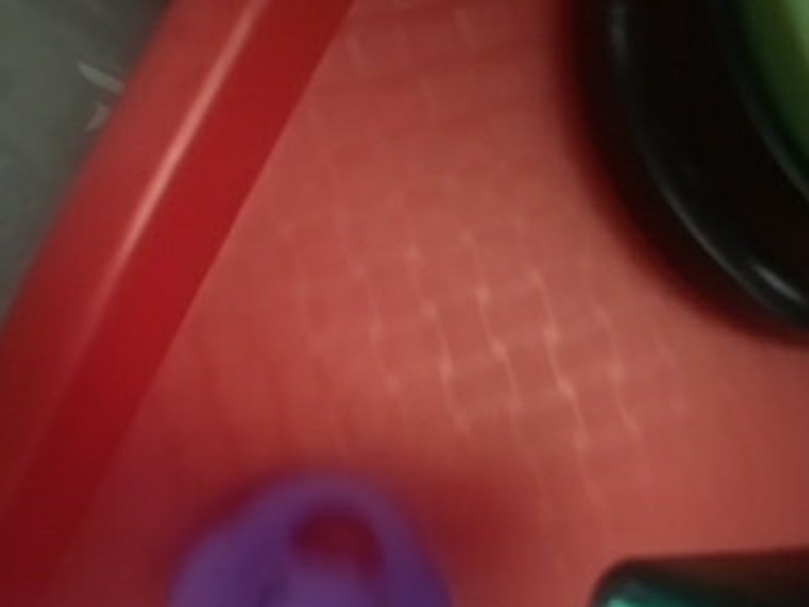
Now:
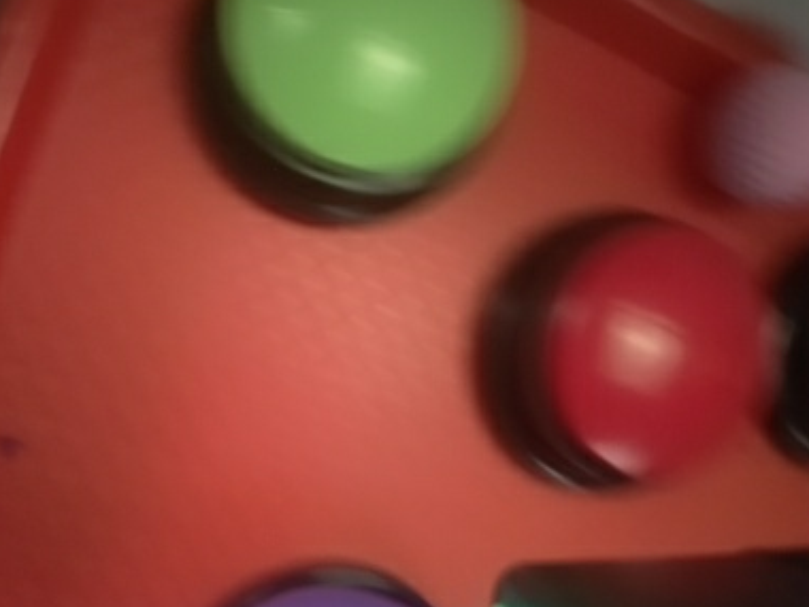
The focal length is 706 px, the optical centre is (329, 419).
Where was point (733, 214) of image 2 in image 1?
out of view
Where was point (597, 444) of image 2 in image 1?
out of view
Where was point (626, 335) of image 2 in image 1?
out of view
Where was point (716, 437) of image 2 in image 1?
out of view
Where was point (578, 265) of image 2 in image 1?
out of view
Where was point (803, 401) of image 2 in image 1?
out of view
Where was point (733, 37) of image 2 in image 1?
out of view
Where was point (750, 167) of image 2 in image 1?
out of view
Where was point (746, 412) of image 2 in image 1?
out of view
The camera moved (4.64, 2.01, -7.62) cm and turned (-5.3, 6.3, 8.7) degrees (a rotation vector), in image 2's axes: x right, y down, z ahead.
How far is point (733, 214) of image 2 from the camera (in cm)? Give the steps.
In image 1: out of view, so can't triangulate
Estimated depth ≈ 22.3 cm
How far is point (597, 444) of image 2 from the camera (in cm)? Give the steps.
In image 1: out of view, so can't triangulate
Estimated depth ≈ 19.3 cm
